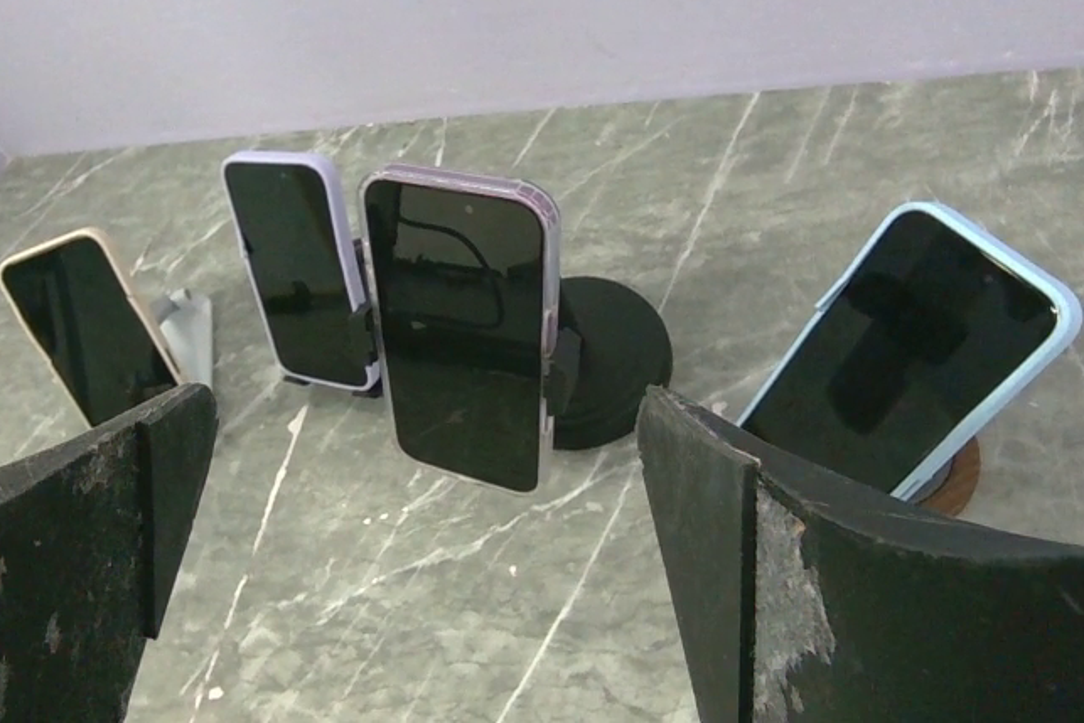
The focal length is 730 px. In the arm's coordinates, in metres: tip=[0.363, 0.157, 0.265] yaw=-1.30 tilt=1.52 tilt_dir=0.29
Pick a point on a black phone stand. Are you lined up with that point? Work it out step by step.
Black phone stand: pixel (611, 361)
Going straight down, the gripper lands at: (609, 668)
Gap right in the image ≈ 0.023 m
Gap up in the image ≈ 0.158 m
Image right, in the arm's axes = (cos(yaw), sin(yaw)) = (cos(-1.30), sin(-1.30)) = (0.267, -0.964)
Image up, in the arm's axes = (-sin(yaw), cos(yaw)) = (0.964, 0.267)
Move = gap right · image right + gap up · image up = 0.023 · (0.267, -0.964) + 0.158 · (0.964, 0.267) = (0.158, 0.020) m
Goal = tip + move = (0.363, 0.157) + (0.158, 0.020) = (0.521, 0.177) m
Distance to move = √(0.158² + 0.020²) = 0.159 m
Lined up (within 0.02 m)? 0.159 ≥ 0.02, so no
